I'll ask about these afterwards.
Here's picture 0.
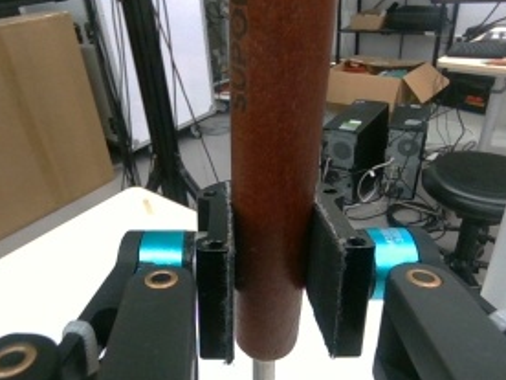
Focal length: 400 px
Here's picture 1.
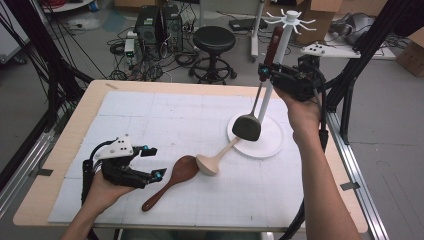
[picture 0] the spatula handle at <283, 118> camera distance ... 8 centimeters
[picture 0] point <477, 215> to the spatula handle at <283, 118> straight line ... 113 centimeters
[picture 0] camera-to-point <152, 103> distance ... 146 centimeters
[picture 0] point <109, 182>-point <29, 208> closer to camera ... Point <29, 208>
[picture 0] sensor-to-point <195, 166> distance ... 234 centimeters
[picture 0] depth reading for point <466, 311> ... 6 centimeters
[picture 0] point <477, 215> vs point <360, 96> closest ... Point <477, 215>
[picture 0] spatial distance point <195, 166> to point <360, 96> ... 114 centimeters
